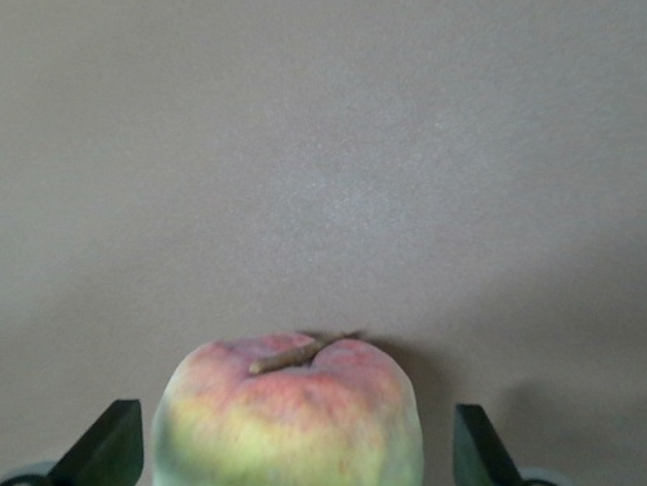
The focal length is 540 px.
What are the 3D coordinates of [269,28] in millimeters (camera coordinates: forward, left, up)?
(208, 21, 85)

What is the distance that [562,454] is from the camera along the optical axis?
17.1 cm

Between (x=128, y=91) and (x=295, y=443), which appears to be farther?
(x=128, y=91)

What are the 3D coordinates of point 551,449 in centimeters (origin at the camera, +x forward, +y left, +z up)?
(17.2, -7.4, -6.7)

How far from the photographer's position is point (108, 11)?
0.765 feet

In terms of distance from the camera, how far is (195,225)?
21.7 cm

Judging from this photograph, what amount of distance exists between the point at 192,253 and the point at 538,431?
0.142m

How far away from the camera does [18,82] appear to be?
0.250 metres

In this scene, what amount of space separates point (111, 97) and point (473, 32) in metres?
0.154

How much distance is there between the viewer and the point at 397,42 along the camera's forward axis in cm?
19.1

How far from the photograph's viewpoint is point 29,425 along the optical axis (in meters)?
0.242

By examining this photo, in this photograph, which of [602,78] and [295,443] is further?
[602,78]

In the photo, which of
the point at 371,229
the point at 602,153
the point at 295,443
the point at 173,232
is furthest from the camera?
the point at 173,232

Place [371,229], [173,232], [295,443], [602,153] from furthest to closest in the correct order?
[173,232] > [371,229] > [602,153] > [295,443]

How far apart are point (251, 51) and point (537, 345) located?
15.2 centimetres

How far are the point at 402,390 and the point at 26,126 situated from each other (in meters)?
0.208

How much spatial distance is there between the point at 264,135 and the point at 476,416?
0.127 meters

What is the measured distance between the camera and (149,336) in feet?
0.729

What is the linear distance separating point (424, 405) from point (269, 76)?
135 millimetres

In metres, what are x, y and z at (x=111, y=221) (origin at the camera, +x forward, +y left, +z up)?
(0.230, 0.091, 0.009)

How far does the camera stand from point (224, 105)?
21.4 centimetres

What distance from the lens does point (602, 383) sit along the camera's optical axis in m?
0.167

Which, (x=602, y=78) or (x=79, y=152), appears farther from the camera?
(x=79, y=152)
